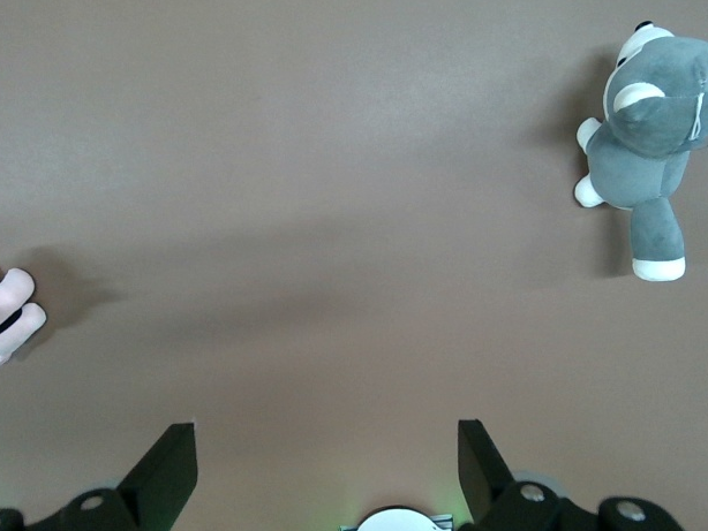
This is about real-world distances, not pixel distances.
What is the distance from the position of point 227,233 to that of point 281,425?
0.998ft

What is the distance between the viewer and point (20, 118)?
583 millimetres

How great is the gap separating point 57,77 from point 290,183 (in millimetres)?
325

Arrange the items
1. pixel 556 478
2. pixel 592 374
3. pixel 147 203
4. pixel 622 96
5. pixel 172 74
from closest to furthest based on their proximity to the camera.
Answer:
pixel 622 96 < pixel 172 74 < pixel 147 203 < pixel 592 374 < pixel 556 478

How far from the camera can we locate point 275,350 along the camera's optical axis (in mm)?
651

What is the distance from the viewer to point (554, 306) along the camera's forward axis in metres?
0.621

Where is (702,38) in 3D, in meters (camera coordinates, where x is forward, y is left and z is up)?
(0.531, -0.419, 0.273)

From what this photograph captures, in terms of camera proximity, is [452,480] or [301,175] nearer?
[301,175]

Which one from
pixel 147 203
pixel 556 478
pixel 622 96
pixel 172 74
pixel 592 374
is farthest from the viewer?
pixel 556 478

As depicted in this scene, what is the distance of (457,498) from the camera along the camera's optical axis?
70.3 cm

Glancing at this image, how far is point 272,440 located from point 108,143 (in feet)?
1.594

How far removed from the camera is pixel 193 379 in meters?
0.666

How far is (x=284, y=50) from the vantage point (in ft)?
1.813

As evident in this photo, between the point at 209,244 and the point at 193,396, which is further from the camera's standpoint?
the point at 193,396

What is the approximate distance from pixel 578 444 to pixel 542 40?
574 mm

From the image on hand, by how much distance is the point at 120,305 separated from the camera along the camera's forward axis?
64.1 centimetres

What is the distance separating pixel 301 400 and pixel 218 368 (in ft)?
0.434

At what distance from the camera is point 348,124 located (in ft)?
1.876

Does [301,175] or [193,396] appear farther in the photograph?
[193,396]

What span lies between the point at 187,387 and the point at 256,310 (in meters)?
0.167

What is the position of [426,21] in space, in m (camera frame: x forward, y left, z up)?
(0.539, -0.088, 0.297)

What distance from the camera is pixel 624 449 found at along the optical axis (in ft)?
2.202

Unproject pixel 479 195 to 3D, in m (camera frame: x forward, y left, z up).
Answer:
(0.588, -0.165, 0.093)
